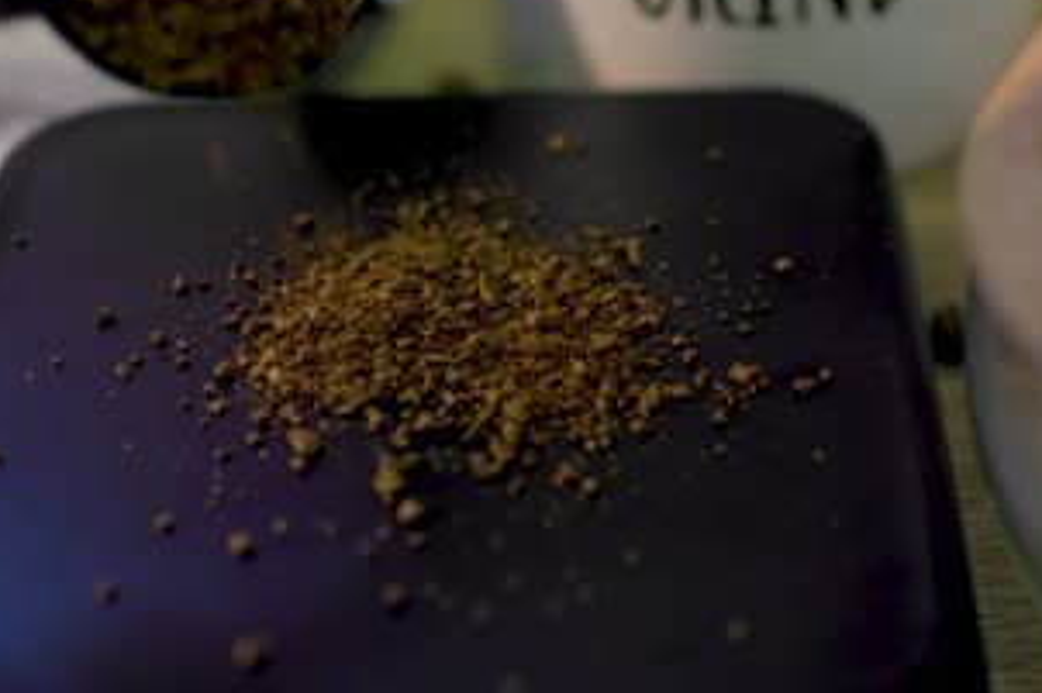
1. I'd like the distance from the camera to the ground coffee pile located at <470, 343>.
395 mm
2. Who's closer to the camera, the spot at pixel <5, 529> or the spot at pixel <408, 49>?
The spot at pixel <5, 529>
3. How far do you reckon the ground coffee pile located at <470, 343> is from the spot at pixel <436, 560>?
38 mm
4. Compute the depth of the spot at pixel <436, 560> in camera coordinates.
365 mm
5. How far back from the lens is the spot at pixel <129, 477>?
377 mm
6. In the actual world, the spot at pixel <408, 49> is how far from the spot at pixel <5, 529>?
149 mm
